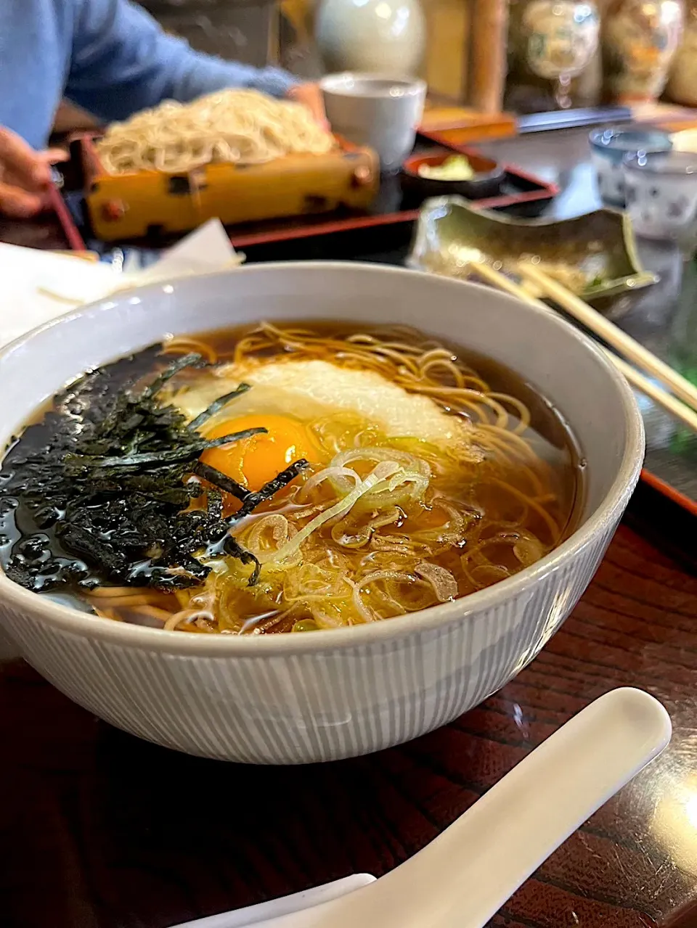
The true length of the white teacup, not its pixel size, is 3.2 inches.
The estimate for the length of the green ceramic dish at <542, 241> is 6.0 inches.
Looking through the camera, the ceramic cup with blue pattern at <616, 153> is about 33.3 inches away.
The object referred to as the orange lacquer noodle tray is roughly 7.7 inches long.
